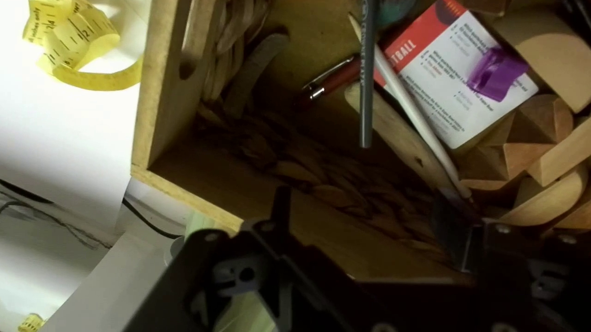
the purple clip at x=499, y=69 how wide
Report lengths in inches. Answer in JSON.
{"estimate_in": 0.9}
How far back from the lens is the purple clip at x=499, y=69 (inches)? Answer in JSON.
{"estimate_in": 7.7}
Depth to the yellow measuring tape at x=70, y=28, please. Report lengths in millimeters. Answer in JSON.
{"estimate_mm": 216}
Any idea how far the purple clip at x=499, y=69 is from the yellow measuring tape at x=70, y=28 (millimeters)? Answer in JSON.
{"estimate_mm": 264}
